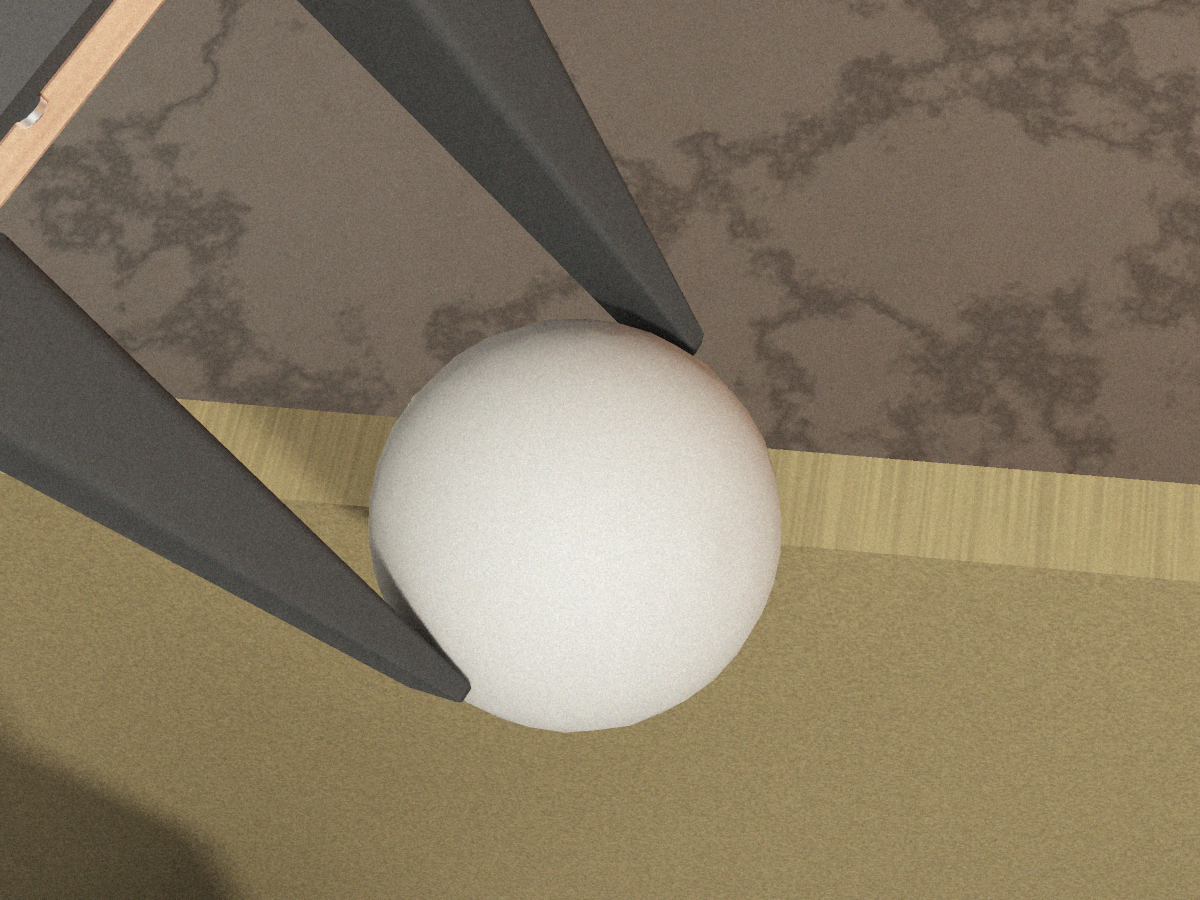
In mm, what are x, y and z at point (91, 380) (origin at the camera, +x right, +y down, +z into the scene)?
(-68, -9, 348)

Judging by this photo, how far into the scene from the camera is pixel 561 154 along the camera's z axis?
15.65 inches

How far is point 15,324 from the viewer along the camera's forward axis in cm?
33.9

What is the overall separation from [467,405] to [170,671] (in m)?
0.172

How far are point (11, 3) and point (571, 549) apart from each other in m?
0.114

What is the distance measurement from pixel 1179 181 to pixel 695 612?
1392 millimetres

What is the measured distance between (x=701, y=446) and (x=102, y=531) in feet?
0.501

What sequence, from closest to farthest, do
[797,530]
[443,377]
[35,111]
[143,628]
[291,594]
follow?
[35,111] < [291,594] < [443,377] < [797,530] < [143,628]

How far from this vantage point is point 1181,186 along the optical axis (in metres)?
1.722

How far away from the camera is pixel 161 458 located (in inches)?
14.07

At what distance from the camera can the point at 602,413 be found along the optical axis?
394 mm

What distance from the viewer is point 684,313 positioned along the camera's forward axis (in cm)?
42.1

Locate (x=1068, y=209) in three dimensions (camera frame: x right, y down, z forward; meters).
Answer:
(0.309, -0.159, 1.720)

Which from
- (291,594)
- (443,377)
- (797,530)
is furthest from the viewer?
(797,530)

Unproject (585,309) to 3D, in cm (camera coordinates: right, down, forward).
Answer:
(-1.0, -9.2, 171.4)

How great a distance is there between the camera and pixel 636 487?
15.36 inches

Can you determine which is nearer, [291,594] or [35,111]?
[35,111]

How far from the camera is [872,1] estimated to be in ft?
6.032

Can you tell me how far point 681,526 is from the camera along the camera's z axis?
393 millimetres

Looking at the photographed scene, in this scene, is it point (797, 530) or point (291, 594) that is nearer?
point (291, 594)

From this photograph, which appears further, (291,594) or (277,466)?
(277,466)

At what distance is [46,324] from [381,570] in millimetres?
86

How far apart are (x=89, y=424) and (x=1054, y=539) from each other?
186 millimetres
